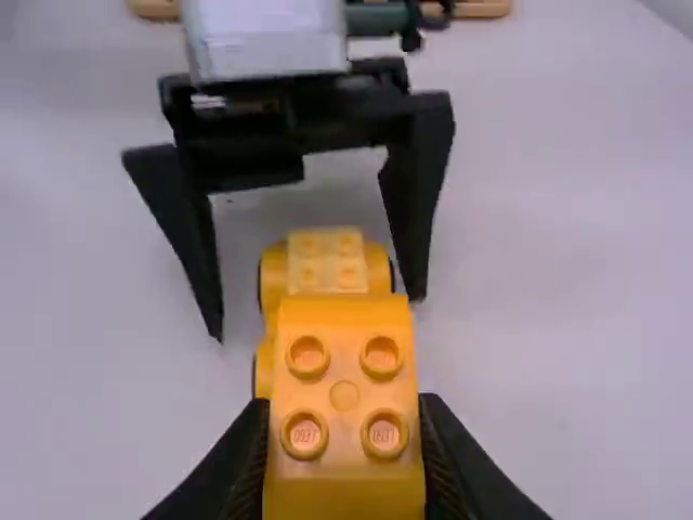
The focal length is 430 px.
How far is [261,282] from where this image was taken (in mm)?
178

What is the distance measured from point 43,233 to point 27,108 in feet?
0.416

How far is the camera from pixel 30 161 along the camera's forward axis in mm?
260

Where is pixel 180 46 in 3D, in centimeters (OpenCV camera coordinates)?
(-14.2, -18.6, 35.7)

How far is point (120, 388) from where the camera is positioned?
17.8 cm

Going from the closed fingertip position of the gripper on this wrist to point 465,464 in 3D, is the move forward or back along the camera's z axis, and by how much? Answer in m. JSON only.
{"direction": "back", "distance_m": 0.032}

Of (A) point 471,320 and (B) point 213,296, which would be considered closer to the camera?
(B) point 213,296

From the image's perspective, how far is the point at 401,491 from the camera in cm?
8.3

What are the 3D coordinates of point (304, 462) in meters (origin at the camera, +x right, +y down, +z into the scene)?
(-0.009, 0.039, 0.085)

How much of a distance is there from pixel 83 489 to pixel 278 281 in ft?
0.343

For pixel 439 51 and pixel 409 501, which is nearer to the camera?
pixel 409 501

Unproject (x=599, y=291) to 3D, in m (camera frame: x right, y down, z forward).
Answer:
(0.133, 0.014, 0.223)

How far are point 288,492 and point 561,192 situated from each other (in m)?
0.256

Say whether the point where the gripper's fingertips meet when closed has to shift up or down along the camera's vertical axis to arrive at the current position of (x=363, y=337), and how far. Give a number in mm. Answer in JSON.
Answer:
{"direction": "up", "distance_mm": 18}

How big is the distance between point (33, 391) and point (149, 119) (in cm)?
19.3

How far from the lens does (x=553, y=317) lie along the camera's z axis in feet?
0.695

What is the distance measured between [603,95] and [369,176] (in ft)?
0.754

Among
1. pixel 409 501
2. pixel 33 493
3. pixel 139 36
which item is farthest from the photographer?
pixel 139 36

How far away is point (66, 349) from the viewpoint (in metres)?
0.187

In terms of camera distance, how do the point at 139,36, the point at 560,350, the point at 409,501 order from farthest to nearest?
1. the point at 139,36
2. the point at 560,350
3. the point at 409,501

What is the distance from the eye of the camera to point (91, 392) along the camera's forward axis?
0.176 metres

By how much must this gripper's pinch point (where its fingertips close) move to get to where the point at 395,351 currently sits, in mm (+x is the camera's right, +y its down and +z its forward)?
(10, -15, 1)

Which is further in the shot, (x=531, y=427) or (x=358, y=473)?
(x=531, y=427)

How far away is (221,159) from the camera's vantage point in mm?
178

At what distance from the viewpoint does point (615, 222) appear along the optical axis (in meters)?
0.257

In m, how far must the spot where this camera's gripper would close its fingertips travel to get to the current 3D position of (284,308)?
0.030

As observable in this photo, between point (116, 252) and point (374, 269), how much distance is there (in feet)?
0.455
